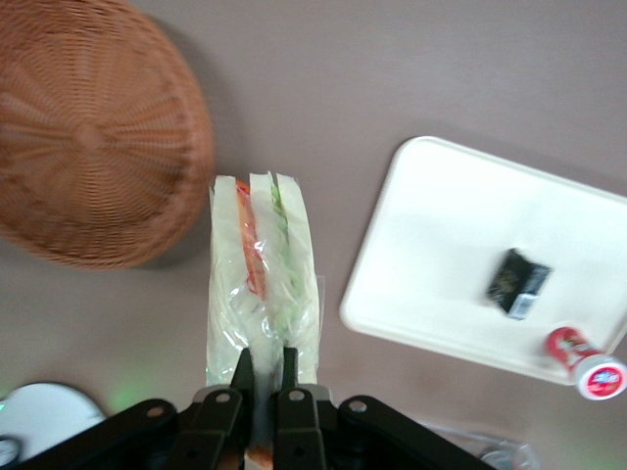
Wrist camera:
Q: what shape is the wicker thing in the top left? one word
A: round
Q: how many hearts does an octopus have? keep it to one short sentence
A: an octopus has three hearts.
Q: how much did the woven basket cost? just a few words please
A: can't tell from a photo
Q: From the camera's point of view, which is nearer: the point at 141,280 or the point at 589,15?
A: The point at 589,15
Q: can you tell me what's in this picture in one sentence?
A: a black robot gripper is holding a plastic-wrapped sandwich above a greyish surface, with a round woven basket on the left and a white tray on the right that has a small dark box and a red and white container on it.
Q: Next: the point at 509,100 or the sandwich at 263,284, which is closer to the camera?
A: The sandwich at 263,284
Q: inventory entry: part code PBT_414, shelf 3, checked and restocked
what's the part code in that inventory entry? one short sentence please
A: the part code is PBT_414.
Q: What's the 3D distance the point at 589,15 to the point at 458,373?
A: About 46.3 cm
